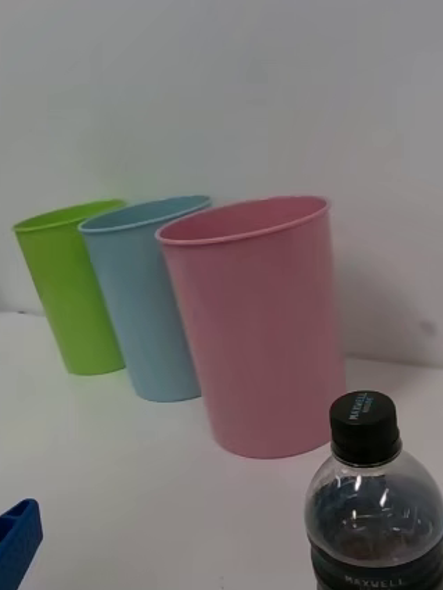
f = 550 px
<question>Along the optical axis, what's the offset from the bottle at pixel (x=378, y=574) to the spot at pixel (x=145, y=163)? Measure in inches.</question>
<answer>22.1</answer>
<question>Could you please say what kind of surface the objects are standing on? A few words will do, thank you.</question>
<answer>A plain white surface</answer>
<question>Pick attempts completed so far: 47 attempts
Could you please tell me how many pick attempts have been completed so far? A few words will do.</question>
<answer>47 attempts</answer>
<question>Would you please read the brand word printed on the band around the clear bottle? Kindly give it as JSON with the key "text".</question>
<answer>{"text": "MAXWELL"}</answer>
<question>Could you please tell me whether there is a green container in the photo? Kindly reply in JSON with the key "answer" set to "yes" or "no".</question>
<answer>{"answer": "yes"}</answer>
